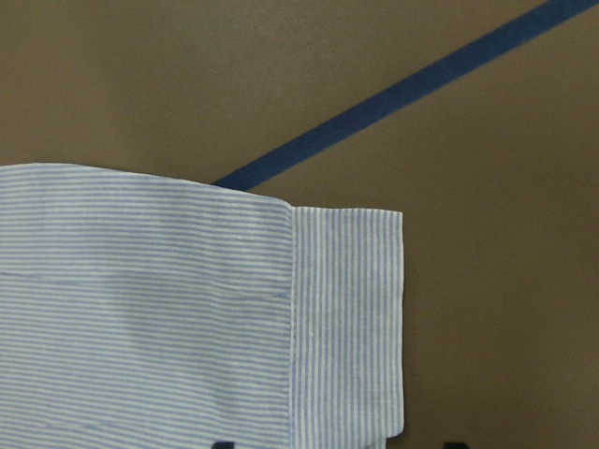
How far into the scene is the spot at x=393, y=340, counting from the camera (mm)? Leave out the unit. 170
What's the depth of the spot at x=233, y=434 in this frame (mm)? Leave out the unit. 185
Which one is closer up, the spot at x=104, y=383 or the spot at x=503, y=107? spot at x=503, y=107
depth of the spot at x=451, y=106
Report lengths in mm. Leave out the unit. 171
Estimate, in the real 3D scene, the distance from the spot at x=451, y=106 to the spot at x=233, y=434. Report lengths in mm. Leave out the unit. 163
